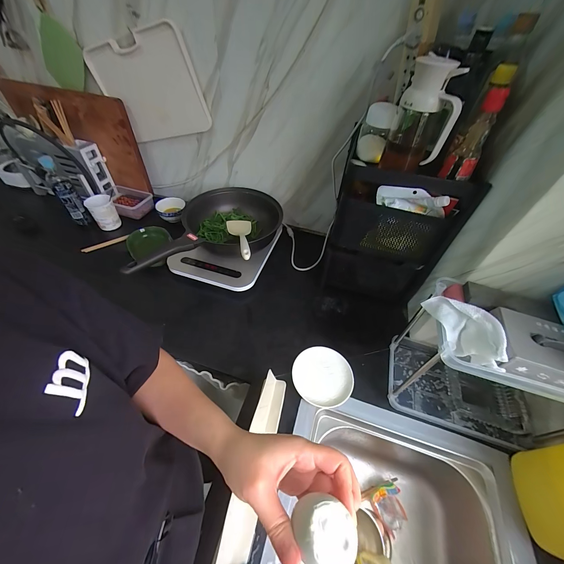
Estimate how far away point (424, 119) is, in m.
0.413
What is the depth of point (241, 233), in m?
0.743
